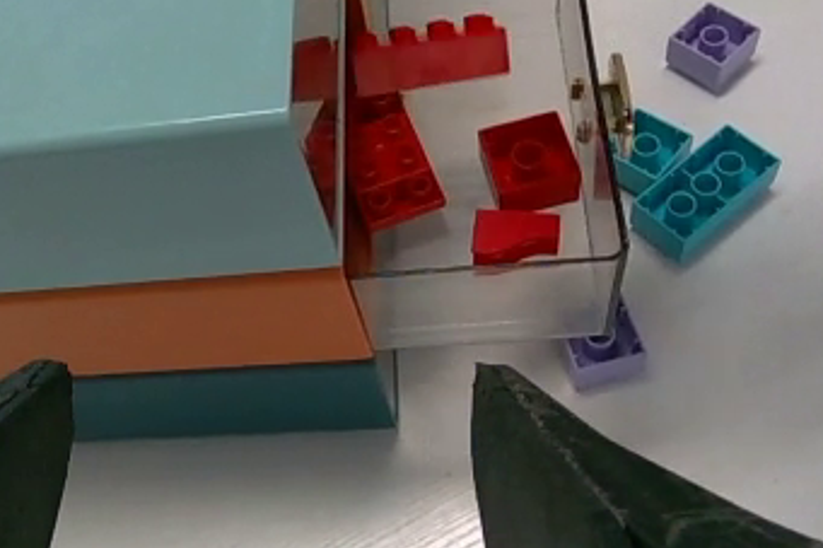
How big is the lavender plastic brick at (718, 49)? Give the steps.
Real span ~ 3.8 cm
Edges: (681, 28), (746, 66)
Span in pixels = sqrt((746 - 681)**2 + (66 - 28)**2) = 75 px
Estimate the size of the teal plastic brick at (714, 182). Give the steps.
Real span ~ 7.1 cm
Edges: (651, 246), (754, 143)
Span in pixels = sqrt((754 - 651)**2 + (246 - 143)**2) = 146 px
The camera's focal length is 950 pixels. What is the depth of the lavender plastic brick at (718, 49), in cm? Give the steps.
Distance = focal length * real span / span in pixels = 950 * 3.8 / 75 = 48.1 cm
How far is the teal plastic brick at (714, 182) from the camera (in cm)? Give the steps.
Distance = focal length * real span / span in pixels = 950 * 7.1 / 146 = 46.2 cm
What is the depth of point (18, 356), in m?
0.364
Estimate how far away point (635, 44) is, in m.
0.512
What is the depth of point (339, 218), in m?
0.301
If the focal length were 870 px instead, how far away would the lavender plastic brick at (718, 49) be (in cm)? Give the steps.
Distance = focal length * real span / span in pixels = 870 * 3.8 / 75 = 44.1 cm
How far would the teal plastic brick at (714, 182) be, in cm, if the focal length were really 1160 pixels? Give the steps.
Distance = focal length * real span / span in pixels = 1160 * 7.1 / 146 = 56.4 cm
